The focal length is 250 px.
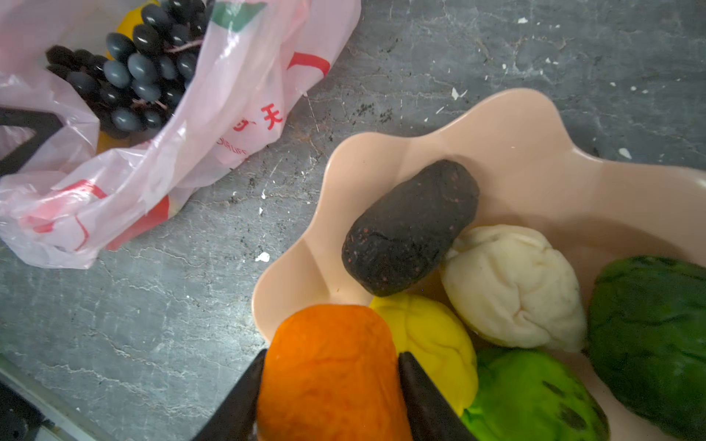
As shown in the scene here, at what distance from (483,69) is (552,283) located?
166 mm

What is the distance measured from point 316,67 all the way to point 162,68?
12.8 cm

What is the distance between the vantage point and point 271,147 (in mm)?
224

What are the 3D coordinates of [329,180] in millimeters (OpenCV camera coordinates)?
(-5, -22, 146)

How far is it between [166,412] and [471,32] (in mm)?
401

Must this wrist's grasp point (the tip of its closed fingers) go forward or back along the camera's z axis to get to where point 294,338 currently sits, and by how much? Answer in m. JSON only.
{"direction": "back", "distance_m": 0.017}

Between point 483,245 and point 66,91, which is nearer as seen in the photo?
point 483,245

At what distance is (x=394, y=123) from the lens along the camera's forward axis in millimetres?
209

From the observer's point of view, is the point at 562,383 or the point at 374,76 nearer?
the point at 562,383

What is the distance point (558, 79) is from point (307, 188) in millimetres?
214

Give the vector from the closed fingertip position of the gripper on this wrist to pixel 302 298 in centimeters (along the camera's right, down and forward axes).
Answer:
(-2.2, -0.4, 6.4)

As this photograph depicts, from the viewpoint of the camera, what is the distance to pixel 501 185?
0.161m

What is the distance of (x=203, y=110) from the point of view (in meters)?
0.126

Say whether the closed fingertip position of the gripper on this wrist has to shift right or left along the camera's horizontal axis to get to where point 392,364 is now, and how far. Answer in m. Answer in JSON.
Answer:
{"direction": "right", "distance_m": 0.019}

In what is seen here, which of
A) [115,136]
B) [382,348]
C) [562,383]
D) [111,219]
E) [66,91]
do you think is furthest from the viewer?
[115,136]

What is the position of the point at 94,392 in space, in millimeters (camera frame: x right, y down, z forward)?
(-225, 149, 229)

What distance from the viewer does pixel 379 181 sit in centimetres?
15.7

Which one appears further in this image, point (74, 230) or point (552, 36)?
point (552, 36)

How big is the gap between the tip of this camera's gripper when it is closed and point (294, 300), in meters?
0.065

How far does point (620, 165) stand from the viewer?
13.2 cm

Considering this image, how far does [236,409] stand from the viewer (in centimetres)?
6.5

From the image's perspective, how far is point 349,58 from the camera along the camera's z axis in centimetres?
22.1

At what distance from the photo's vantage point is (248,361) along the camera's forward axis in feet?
0.683

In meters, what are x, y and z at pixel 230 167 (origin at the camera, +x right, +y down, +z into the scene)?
(-0.092, -0.043, 0.211)

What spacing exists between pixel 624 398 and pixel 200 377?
0.273 meters

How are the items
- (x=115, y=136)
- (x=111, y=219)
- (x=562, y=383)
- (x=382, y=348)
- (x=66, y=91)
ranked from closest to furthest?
(x=382, y=348)
(x=562, y=383)
(x=111, y=219)
(x=66, y=91)
(x=115, y=136)

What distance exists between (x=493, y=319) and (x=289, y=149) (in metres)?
0.189
